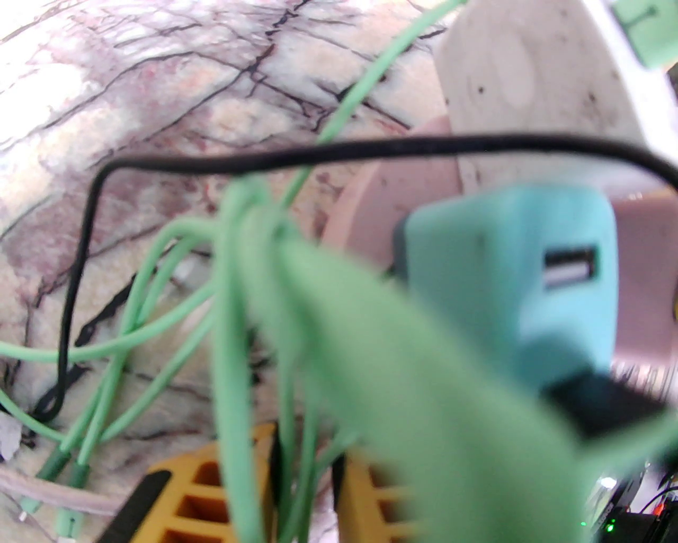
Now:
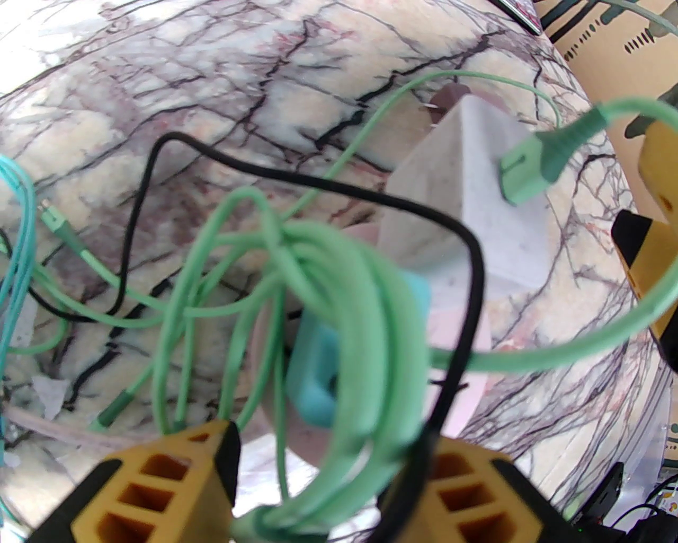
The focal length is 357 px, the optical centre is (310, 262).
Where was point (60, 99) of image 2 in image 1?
[28, 55]
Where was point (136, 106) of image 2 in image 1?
[118, 55]
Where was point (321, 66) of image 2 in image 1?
[334, 21]
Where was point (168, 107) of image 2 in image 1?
[156, 55]
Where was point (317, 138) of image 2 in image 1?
[338, 92]
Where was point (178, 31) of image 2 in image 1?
out of view
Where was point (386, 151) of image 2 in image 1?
[415, 111]
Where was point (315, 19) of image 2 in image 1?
out of view
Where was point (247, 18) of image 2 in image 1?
out of view
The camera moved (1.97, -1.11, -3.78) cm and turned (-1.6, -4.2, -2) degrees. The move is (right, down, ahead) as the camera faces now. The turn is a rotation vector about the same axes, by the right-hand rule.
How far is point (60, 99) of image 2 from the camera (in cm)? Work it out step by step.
Same point in image 1: (28, 55)
Lens distortion: too large to triangulate
Depth by eye ≈ 13.7 cm
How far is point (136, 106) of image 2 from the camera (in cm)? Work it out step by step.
Same point in image 1: (118, 55)
Lens distortion: too large to triangulate
Depth by eye ≈ 14.7 cm
